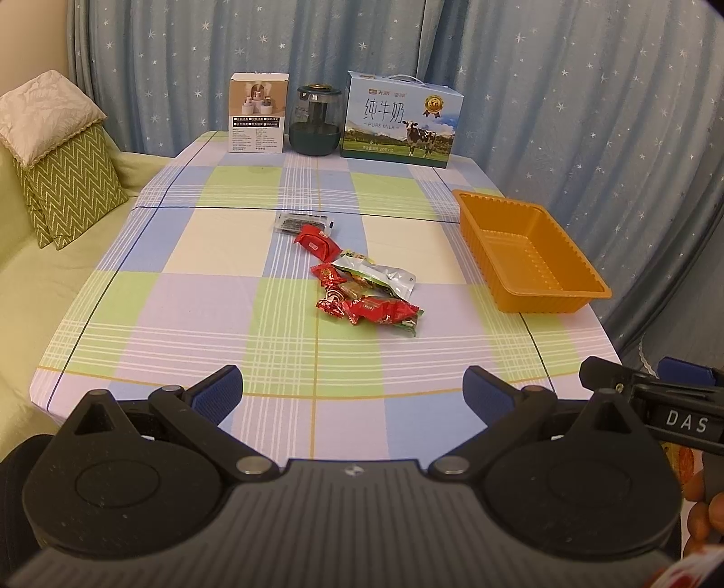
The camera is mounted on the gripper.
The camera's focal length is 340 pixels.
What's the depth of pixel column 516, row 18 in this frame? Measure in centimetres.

~64.0 cm

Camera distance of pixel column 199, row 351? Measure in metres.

~0.339 m

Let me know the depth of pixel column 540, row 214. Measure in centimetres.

~59.1 cm

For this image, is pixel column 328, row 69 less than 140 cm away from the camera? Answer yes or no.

yes

